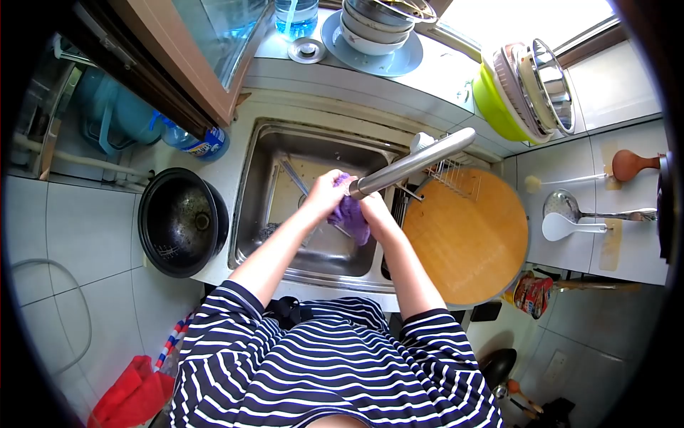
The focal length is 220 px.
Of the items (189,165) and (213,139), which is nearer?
(213,139)

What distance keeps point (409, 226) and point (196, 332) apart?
1.897 feet

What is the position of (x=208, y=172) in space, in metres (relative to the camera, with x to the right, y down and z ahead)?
(-0.348, -0.096, 0.512)

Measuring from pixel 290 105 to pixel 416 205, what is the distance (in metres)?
0.45

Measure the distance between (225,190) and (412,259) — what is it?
0.47 meters

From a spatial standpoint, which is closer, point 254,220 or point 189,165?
point 189,165

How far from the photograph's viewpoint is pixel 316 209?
1.229 ft

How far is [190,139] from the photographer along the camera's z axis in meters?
0.38

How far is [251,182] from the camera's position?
68.0cm

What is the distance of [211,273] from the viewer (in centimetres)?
50.7

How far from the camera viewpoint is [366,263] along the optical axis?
2.016ft

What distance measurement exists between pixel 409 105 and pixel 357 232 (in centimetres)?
33.5

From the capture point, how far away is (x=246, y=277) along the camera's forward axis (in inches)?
11.47

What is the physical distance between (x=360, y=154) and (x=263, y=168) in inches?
13.67

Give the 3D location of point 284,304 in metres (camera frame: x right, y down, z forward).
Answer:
(-0.121, 0.223, 0.461)

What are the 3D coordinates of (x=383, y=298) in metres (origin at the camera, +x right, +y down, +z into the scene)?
(0.129, 0.253, 0.566)

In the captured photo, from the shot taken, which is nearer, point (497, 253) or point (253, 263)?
point (253, 263)

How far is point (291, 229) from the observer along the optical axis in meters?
0.35

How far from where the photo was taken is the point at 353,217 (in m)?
0.45

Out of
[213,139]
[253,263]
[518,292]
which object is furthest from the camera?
[518,292]

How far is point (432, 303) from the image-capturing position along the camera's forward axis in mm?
316

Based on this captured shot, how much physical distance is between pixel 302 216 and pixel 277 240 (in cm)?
6.0

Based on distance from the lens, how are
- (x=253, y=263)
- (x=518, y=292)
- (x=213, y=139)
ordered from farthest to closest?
(x=518, y=292) → (x=213, y=139) → (x=253, y=263)
